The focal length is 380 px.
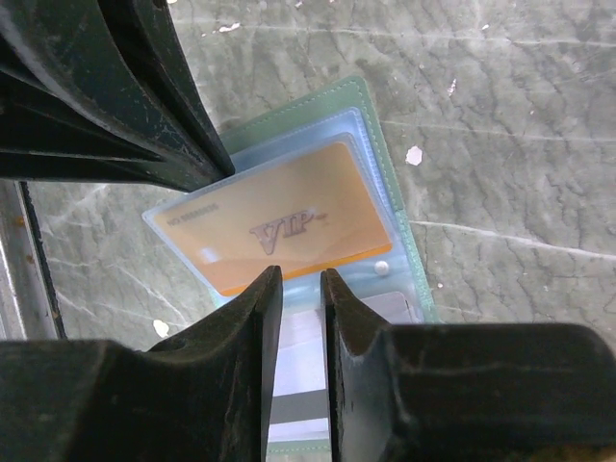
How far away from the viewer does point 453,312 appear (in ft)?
0.521

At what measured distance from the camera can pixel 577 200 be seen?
14.1 centimetres

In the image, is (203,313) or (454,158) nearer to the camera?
(454,158)

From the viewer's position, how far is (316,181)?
14.6 cm

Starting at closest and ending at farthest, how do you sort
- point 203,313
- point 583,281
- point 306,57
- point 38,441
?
1. point 38,441
2. point 583,281
3. point 306,57
4. point 203,313

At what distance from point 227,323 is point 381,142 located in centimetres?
9.8

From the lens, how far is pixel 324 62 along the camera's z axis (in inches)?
6.47

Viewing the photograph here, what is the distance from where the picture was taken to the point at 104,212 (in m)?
0.211

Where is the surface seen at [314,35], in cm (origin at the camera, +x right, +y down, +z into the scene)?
(0.0, -8.4, 16.5)

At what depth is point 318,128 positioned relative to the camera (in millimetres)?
159

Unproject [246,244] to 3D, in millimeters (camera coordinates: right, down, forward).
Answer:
(-29, 7, 161)

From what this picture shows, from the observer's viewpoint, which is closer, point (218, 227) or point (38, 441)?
point (38, 441)

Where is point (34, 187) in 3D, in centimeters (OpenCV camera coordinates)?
(-17.0, -2.5, 22.6)

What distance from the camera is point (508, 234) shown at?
14.9cm

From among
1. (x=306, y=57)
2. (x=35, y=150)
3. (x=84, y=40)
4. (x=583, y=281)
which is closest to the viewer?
(x=84, y=40)

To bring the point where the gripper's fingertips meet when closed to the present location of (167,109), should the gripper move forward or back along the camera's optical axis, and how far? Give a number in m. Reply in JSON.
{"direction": "back", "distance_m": 0.038}

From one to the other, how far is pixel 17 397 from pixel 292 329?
145mm

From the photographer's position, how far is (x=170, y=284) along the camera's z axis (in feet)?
0.663

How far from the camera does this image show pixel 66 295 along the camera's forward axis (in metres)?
0.227

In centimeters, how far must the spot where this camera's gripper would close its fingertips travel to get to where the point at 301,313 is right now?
3.2

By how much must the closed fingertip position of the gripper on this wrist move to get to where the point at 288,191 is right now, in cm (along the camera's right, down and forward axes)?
(-0.8, -3.1, 0.0)

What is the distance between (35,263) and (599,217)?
0.310 m

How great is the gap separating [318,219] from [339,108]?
1.94 inches

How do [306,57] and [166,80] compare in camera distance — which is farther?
[306,57]

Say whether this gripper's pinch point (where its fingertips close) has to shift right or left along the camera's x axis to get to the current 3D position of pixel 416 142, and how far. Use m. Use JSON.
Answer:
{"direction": "right", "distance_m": 0.045}

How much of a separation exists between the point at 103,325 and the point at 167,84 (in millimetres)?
172

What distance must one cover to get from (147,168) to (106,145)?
25 mm
